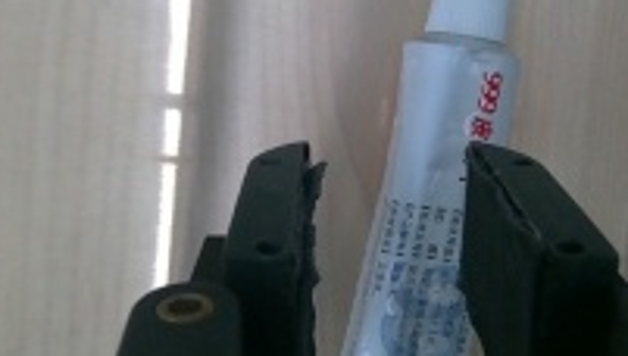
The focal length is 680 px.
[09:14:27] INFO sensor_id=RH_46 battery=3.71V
Q: How far is pixel (626, 226) from me, looking through this camera?
A: 14.4 centimeters
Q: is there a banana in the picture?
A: no, there's no banana in view.
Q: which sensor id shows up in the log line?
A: the sensor id is RH_46.
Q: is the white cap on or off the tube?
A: the cap is on the tube.
Q: In three-dimensional space, how far apart are the tube at pixel (417, 257) and pixel (495, 329)?
A: 1.5 centimeters
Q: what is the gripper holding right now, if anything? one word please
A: nothing
Q: Compute the depth of the tube at pixel (417, 257) in camera coordinates.
A: 9.7 centimeters
